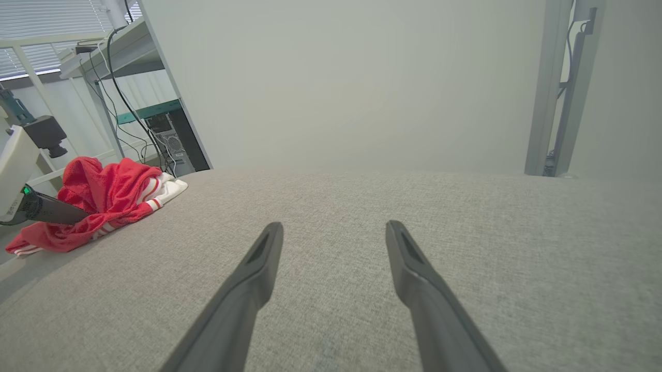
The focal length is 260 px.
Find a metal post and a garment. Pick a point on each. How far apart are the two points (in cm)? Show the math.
Metal post: at (548, 88), depth ≈ 41.4 cm
Garment: at (103, 196), depth ≈ 29.8 cm
Gap across the image ≈ 65.9 cm
Depth gap = 41.4 - 29.8 = 11.6 cm
Straight-line distance = √(gap across the image² + depth gap²) = √(65.9² + 11.6²) = 66.9 cm
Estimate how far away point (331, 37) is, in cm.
54.1
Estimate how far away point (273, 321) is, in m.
0.138
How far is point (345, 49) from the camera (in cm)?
54.0
